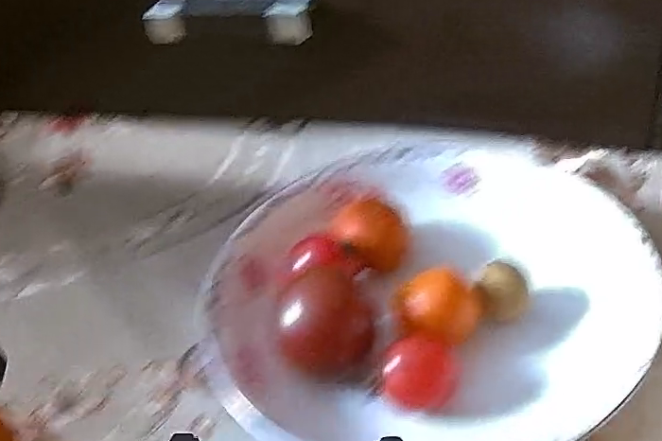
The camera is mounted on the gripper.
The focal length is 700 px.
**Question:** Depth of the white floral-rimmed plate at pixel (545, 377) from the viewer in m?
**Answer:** 0.258 meters

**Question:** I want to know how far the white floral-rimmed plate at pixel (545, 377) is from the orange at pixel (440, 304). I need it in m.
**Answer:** 0.051 meters

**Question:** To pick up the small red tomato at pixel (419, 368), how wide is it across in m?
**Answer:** 0.028 meters

